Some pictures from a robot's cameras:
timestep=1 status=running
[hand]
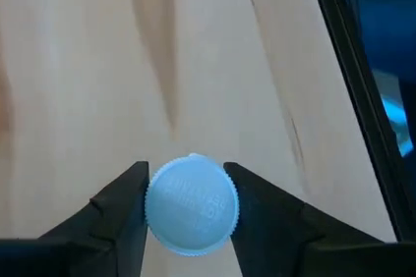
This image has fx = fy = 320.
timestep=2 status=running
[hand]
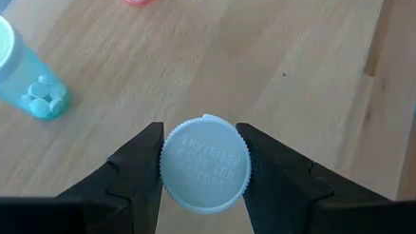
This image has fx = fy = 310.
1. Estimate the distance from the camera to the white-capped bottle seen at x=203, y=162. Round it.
~8 cm
